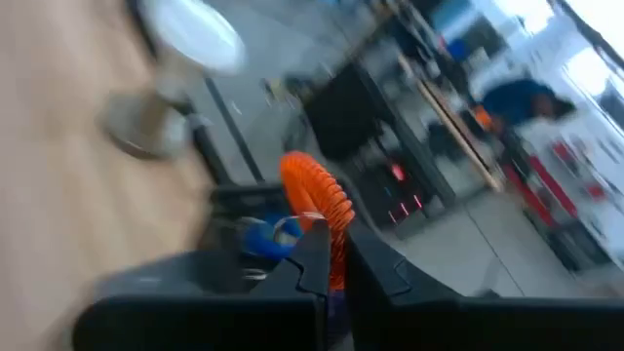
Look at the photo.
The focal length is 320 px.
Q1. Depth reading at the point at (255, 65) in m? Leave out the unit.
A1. 2.70

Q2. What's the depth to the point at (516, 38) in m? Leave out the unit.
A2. 3.24

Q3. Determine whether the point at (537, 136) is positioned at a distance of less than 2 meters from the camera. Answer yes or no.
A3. No

